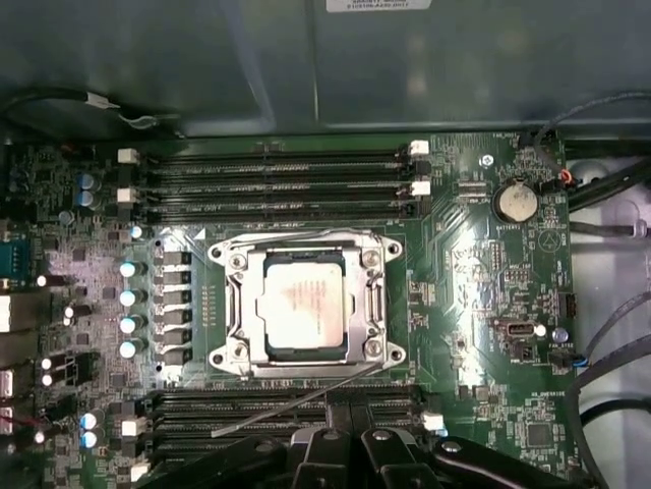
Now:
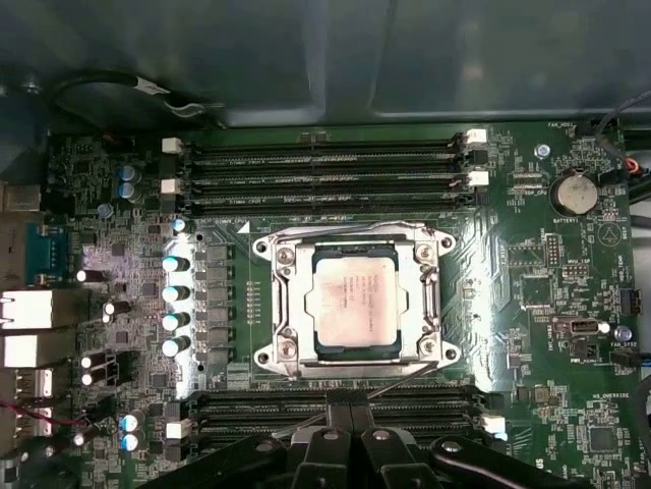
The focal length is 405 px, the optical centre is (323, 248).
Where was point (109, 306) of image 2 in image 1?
[68, 309]
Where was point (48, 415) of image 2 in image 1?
[9, 414]
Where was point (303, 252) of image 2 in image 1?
[255, 257]
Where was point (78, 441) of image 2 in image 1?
[39, 439]
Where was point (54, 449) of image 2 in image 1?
[16, 447]
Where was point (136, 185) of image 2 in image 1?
[96, 194]
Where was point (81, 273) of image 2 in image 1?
[41, 278]
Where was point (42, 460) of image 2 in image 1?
[6, 458]
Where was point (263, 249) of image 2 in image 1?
[218, 254]
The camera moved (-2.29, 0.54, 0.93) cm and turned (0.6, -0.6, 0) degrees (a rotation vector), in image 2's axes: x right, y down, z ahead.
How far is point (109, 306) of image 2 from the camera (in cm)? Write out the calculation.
In image 1: (68, 309)
Lens distortion: small
With the camera's turn undone = (68, 309) rotated by (-0.6, 0.6, 0) degrees = (73, 313)
Shift in x = 73 - 109 = -36 px
Pixels from centre = 73 - 323 = -250 px
Depth = (focal length · move right - pixels from centre · move ahead) / shift = (405 · (-2.29) - (-250) · 0.93) / (-36) = (-927.45 - (-232.5)) / (-36) = -694.95 / (-36) = 19.3 cm
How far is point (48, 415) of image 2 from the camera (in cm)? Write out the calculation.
In image 1: (9, 414)
Lens distortion: small
With the camera's turn undone = (9, 414) rotated by (-0.6, 0.6, 0) degrees = (14, 418)
Shift in x = 14 - 48 = -34 px
Pixels from centre = 14 - 323 = -309 px
Depth = (focal length · move right - pixels from centre · move ahead) / shift = (405 · (-2.29) - (-309) · 0.93) / (-34) = (-927.45 - (-287.37)) / (-34) = -640.08 / (-34) = 18.8 cm
